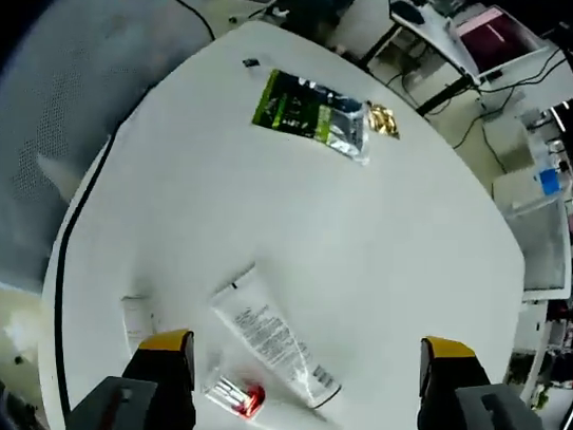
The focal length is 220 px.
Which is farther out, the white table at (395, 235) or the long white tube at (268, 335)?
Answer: the white table
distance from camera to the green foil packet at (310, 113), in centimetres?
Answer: about 26.9 cm
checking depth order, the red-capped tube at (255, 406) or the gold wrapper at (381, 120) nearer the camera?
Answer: the red-capped tube
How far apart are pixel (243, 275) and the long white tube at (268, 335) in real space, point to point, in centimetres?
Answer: about 6.5 cm
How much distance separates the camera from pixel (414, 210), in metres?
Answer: about 0.291 m
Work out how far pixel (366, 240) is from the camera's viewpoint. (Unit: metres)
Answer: about 0.252 m
